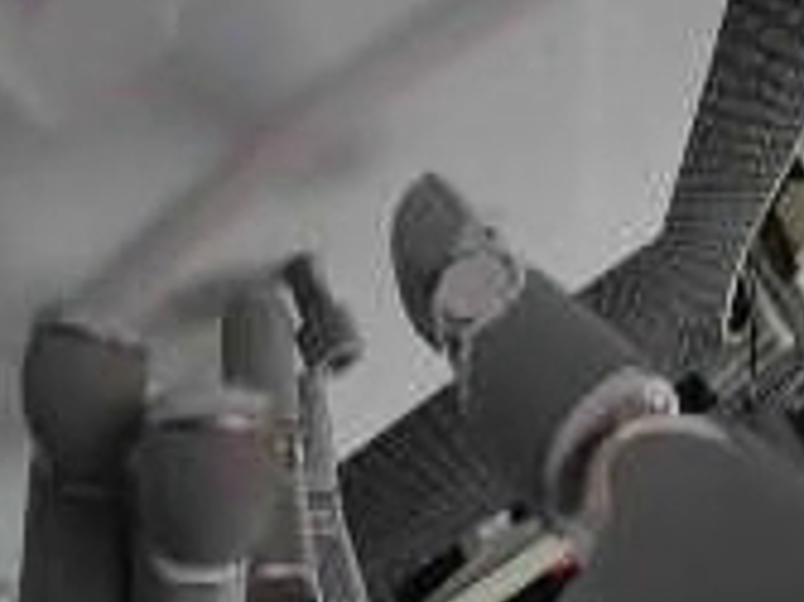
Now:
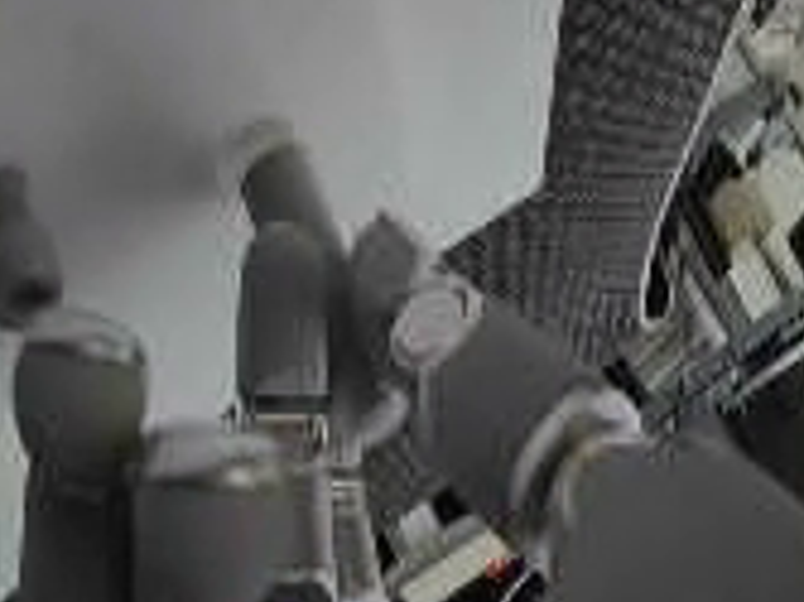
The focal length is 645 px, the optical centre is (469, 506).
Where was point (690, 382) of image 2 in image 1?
[759, 384]
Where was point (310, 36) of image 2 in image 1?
[526, 129]
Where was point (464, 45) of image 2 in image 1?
[627, 126]
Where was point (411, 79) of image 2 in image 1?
[586, 154]
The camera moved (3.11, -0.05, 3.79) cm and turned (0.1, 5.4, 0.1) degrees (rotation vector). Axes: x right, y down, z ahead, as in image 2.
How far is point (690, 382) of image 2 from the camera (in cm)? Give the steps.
Same point in image 1: (759, 384)
Lens distortion: too large to triangulate
Depth ≈ 110.3 cm
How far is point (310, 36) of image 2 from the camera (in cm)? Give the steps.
Same point in image 1: (526, 129)
Lens distortion: too large to triangulate
Depth ≈ 11.1 cm
